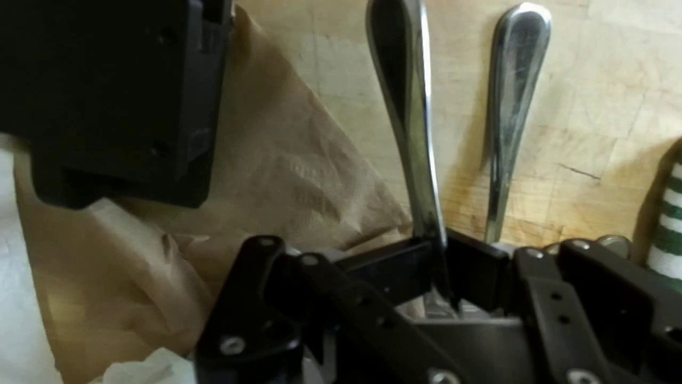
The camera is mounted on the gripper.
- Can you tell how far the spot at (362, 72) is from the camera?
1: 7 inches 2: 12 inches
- 1
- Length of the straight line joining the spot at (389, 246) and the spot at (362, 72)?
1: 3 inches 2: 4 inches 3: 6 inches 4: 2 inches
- 1
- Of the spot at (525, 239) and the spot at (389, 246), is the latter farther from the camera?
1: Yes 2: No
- 2
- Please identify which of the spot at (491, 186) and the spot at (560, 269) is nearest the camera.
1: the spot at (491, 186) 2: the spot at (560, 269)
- 2
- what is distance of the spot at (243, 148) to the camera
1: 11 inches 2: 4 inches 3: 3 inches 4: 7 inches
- 4
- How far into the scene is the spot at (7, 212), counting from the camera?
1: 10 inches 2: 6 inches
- 2
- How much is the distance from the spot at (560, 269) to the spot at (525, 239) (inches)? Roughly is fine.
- 3 inches
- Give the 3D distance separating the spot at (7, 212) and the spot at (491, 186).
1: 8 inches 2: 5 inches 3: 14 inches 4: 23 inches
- 1
